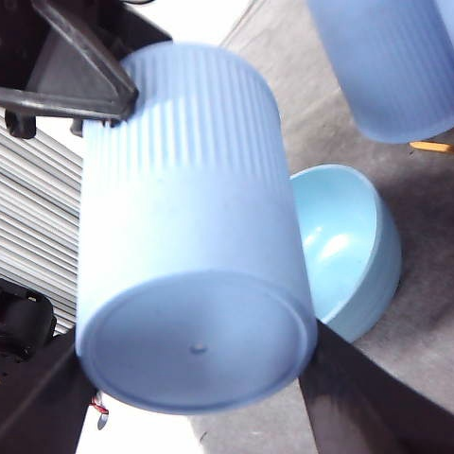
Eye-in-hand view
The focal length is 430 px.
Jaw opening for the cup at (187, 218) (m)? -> 0.05 metres
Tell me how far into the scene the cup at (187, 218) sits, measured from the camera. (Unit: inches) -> 3 inches
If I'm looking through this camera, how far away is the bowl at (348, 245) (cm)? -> 28 centimetres
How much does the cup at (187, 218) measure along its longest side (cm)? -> 10 centimetres
